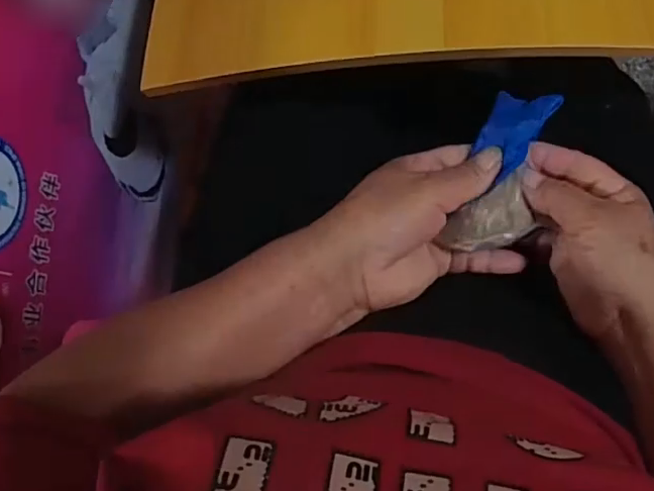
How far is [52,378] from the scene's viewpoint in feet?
0.905

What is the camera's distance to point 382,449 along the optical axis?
19.1 centimetres

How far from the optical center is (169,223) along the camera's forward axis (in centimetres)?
70.1

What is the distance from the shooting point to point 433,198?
31.1 centimetres

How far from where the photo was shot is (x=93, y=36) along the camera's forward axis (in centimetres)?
56.2

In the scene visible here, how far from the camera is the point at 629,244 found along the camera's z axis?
0.914ft

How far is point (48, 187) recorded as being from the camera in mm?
513

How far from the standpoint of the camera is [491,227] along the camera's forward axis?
320 mm

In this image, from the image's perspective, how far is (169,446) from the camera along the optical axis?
19.6cm
